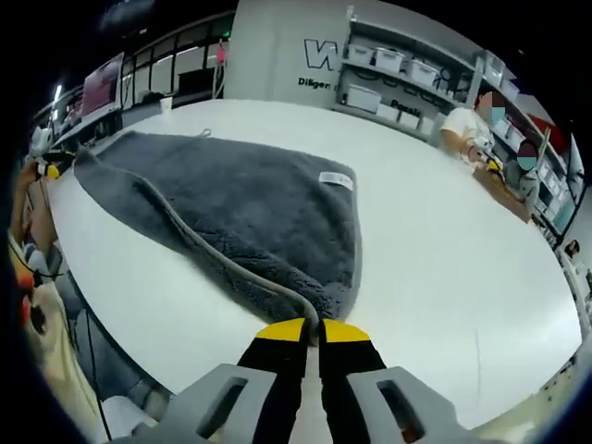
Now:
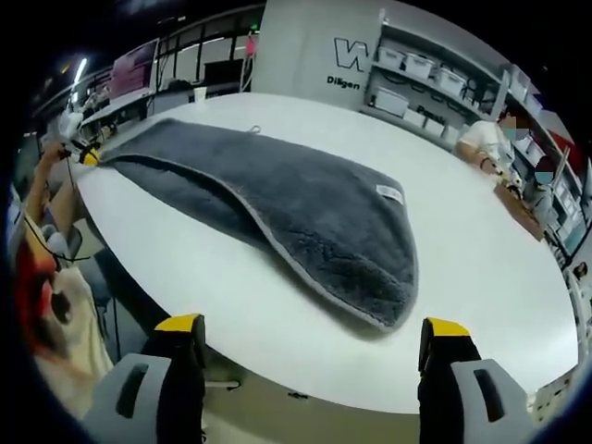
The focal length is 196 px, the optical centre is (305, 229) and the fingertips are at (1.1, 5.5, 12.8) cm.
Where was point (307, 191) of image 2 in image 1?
[237, 186]
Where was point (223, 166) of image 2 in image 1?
[162, 171]
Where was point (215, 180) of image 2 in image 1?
[148, 184]
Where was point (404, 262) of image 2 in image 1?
[341, 255]
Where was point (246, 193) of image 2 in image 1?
[172, 195]
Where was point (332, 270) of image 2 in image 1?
[231, 273]
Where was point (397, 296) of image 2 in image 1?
[317, 302]
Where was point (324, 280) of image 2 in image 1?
[227, 286]
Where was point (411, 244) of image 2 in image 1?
[353, 234]
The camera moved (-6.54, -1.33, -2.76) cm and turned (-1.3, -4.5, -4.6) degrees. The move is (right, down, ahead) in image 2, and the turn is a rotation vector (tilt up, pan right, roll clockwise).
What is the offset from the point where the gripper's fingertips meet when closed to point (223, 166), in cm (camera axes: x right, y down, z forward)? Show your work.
Match in image 1: (162, 171)
Lens distortion: too large to triangulate
Estimated depth ~ 27.6 cm
Right of the camera ~ -12.9 cm
Down from the camera ~ -9.9 cm
Offset = (right, down, depth) - fingertips = (-12.9, -9.9, 27.6) - (1.1, 5.5, 12.8) = (-14.0, -15.4, 14.8) cm
Between the fingers? no
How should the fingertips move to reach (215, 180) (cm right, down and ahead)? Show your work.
Match in image 1: (148, 184)
Lens distortion: too large to triangulate
Estimated depth ~ 23.2 cm
Right of the camera ~ -11.9 cm
Down from the camera ~ -6.5 cm
Offset = (right, down, depth) - fingertips = (-11.9, -6.5, 23.2) - (1.1, 5.5, 12.8) = (-13.0, -12.0, 10.4) cm
Between the fingers? no
